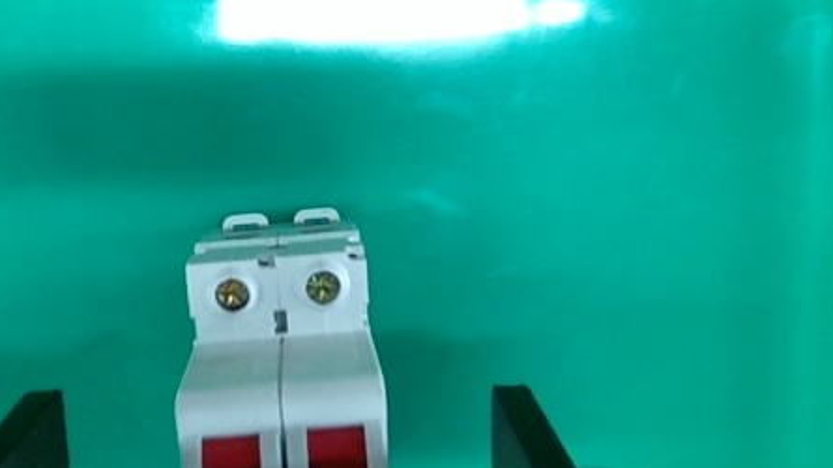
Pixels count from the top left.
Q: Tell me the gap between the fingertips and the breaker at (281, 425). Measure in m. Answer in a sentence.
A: Measured at the fingertips, my distance to the breaker at (281, 425) is 0.031 m.
